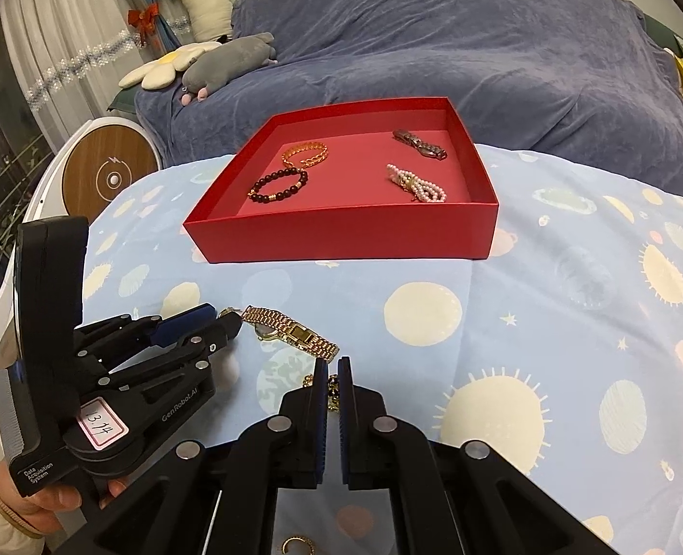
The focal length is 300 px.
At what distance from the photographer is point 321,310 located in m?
0.201

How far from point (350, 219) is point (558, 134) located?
73.1 cm

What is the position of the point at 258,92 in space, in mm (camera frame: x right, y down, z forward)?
(-258, -593, 792)

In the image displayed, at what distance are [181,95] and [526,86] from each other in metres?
1.228

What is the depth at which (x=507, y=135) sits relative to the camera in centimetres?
60.5

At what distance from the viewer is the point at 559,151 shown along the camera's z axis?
1.857 feet

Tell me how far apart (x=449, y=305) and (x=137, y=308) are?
277mm

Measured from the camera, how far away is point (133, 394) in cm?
10.0

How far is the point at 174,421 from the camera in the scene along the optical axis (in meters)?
0.104

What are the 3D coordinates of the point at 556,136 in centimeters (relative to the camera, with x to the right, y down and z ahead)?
(55.1, -36.4, 55.0)

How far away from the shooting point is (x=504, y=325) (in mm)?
165

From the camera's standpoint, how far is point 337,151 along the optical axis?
1.145 feet

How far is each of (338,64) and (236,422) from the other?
3.382 ft

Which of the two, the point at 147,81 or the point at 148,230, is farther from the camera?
the point at 147,81

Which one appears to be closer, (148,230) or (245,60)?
(148,230)

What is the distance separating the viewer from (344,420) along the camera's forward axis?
82 mm

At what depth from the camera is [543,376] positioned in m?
0.138

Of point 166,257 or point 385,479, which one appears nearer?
point 385,479

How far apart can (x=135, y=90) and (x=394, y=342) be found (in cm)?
142.2

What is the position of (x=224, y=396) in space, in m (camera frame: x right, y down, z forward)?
(-0.075, 0.077, 0.170)

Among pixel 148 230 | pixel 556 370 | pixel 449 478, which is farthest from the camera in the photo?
pixel 148 230

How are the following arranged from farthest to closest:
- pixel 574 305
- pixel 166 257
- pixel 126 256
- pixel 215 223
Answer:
pixel 126 256, pixel 166 257, pixel 215 223, pixel 574 305

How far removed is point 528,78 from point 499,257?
709mm
